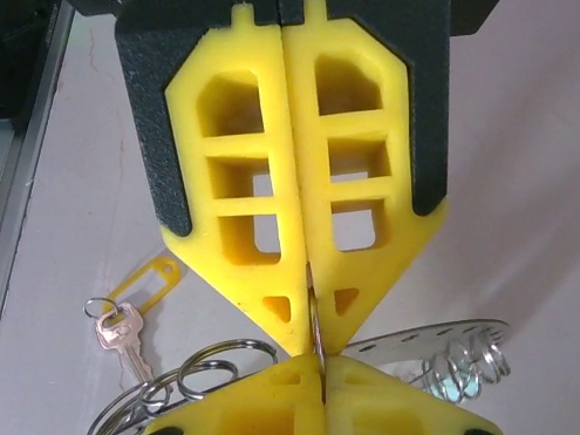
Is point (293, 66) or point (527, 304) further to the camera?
point (527, 304)

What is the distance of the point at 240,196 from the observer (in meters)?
0.091

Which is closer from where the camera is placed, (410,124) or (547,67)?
(410,124)

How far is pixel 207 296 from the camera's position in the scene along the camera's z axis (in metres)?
0.271

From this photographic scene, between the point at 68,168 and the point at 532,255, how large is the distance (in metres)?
0.307

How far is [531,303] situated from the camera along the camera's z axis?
0.267 metres

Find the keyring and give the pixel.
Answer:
[461,364]

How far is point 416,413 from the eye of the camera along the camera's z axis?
0.069 m

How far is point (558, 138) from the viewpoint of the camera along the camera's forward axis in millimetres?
325

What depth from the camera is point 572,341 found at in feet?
0.840

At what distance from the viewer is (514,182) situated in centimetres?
30.7

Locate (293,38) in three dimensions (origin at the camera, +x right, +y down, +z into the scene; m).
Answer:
(0.001, -0.029, 0.073)

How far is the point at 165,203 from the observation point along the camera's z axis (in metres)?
0.083

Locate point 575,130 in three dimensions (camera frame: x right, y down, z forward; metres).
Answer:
(0.214, -0.065, 0.329)

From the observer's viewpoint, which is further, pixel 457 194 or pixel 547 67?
pixel 547 67

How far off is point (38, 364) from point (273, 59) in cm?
24.7

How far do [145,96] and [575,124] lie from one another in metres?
0.352

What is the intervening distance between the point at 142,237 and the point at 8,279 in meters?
0.079
